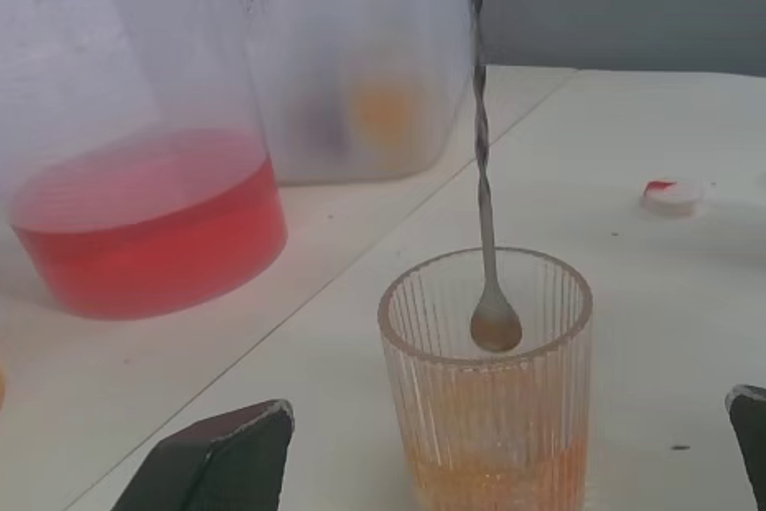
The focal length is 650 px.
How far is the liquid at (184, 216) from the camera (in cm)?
38.4
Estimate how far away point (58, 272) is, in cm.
38.0
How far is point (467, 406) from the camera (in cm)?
19.4
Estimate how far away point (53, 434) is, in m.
0.334
